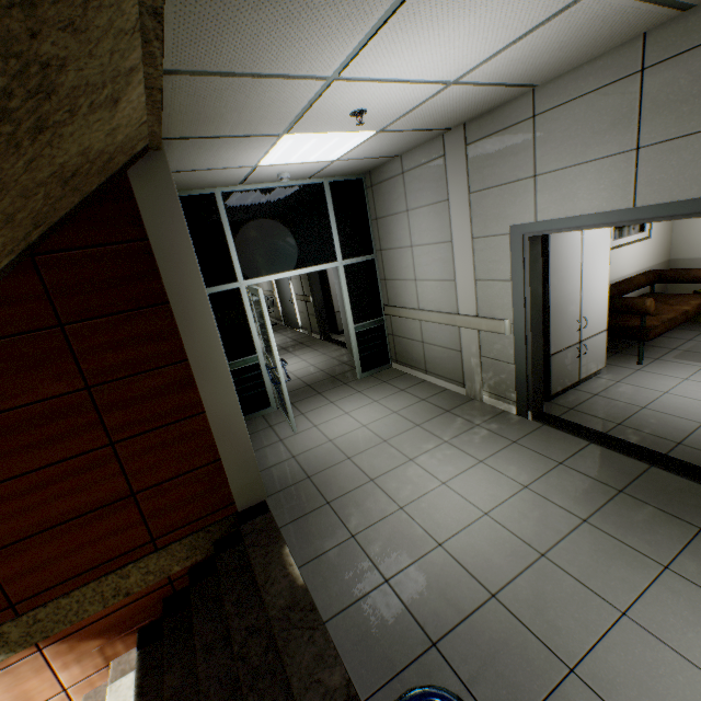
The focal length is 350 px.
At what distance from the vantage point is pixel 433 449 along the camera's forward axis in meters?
3.87

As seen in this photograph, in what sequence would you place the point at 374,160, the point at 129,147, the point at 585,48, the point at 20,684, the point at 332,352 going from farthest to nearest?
the point at 332,352 → the point at 374,160 → the point at 20,684 → the point at 585,48 → the point at 129,147

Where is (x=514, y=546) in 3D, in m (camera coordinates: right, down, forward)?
(1.21, 1.44, 2.58)

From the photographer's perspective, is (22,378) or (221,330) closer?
(22,378)

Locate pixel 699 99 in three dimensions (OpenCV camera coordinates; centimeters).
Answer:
(222, -160, 223)

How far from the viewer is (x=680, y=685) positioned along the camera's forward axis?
1.71m

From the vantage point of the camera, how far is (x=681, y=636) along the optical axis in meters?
1.89

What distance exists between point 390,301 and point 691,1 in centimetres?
431

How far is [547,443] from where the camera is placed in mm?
3641

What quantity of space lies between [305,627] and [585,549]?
200 centimetres

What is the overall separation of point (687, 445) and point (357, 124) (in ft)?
13.5

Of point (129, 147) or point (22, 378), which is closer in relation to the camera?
point (129, 147)

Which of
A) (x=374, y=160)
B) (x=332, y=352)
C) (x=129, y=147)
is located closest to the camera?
(x=129, y=147)

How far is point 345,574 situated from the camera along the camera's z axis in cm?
260

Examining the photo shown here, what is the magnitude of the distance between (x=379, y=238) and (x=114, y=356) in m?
4.20

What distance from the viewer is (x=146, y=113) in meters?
1.99

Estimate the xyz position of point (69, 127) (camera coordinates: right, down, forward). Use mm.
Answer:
(-1193, -946, 1488)

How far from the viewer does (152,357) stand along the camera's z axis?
9.46 ft

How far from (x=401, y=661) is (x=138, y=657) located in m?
2.45

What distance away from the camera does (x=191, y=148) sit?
296cm

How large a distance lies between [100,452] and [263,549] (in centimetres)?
155

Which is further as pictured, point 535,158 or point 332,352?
point 332,352

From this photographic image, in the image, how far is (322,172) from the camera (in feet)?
15.9
